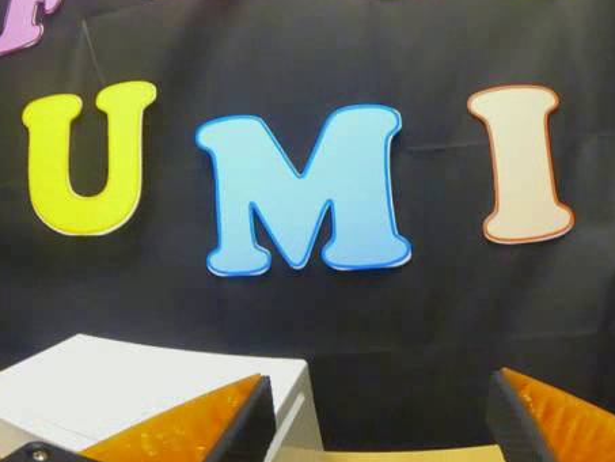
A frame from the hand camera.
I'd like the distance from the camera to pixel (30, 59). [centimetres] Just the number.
72.0
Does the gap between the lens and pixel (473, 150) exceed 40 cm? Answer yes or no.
yes
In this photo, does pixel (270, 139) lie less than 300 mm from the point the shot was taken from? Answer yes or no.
no
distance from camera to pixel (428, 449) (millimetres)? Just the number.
703
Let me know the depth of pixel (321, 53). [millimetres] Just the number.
679
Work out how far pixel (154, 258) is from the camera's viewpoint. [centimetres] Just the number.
73.9
